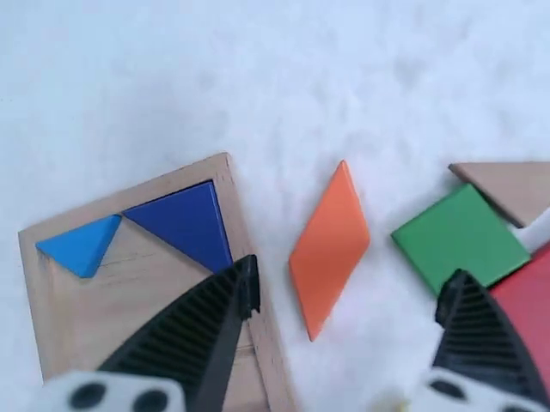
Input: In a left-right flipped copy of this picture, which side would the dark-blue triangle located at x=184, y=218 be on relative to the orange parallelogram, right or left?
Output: Right.
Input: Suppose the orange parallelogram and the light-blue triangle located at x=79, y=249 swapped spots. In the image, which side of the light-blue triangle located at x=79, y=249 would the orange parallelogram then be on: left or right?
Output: Left.
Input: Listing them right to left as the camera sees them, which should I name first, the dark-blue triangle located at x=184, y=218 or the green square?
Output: The green square.
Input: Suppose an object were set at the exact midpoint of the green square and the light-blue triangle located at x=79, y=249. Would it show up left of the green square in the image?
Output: Yes.
